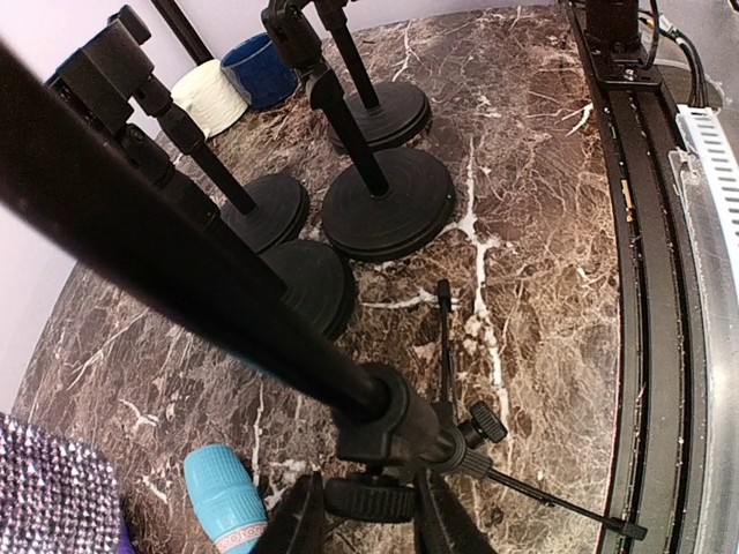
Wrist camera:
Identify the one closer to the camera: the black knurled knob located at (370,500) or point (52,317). The black knurled knob located at (370,500)
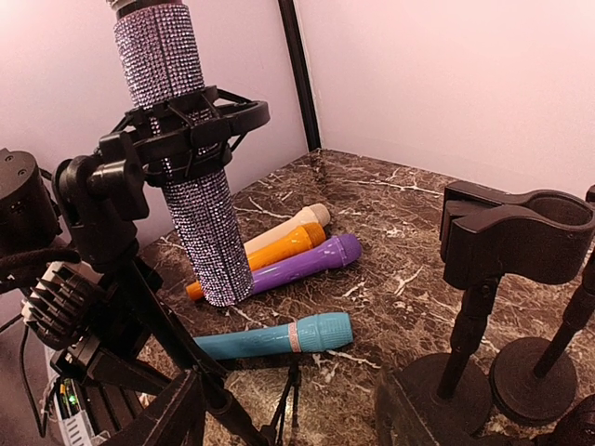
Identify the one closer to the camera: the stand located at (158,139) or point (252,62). The stand located at (158,139)
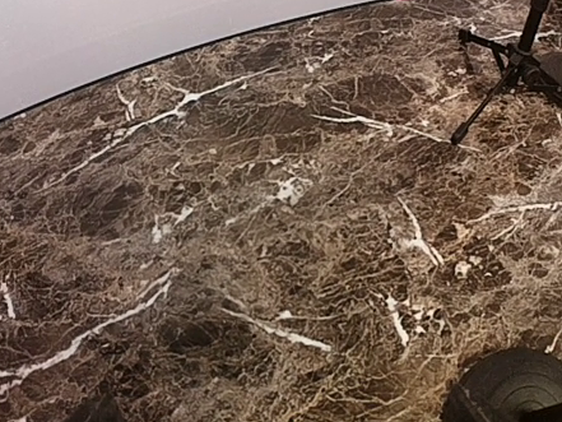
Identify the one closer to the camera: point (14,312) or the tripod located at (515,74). Point (14,312)
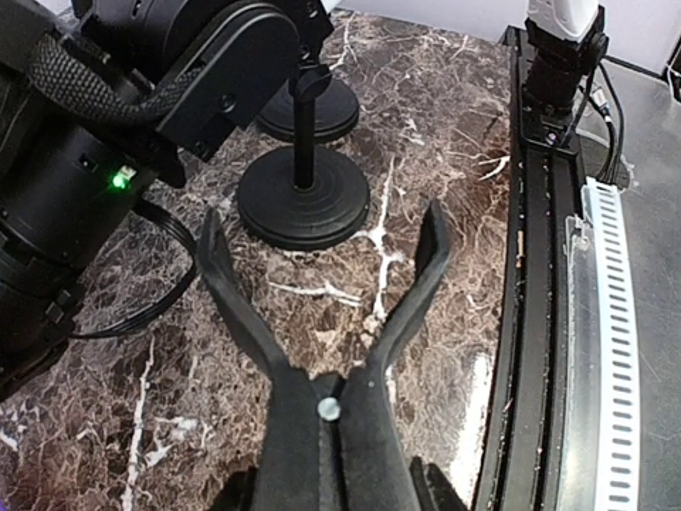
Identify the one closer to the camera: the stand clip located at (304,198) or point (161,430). Point (161,430)
